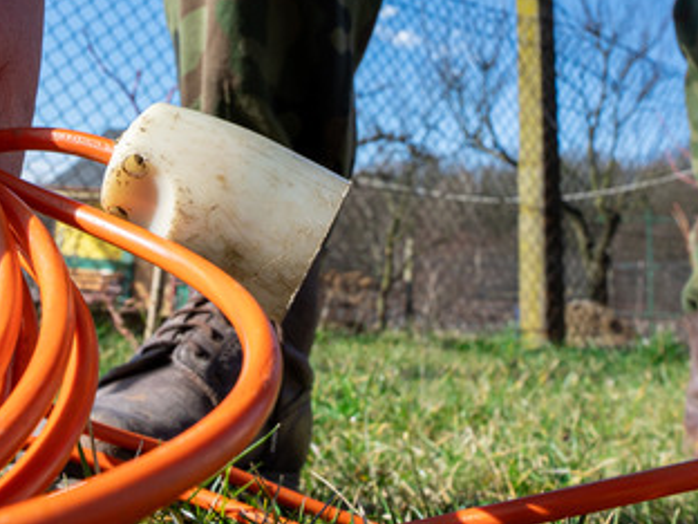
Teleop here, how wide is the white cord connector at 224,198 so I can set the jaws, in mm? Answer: Looks like 37 millimetres.
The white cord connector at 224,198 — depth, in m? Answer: Close to 0.308 metres.
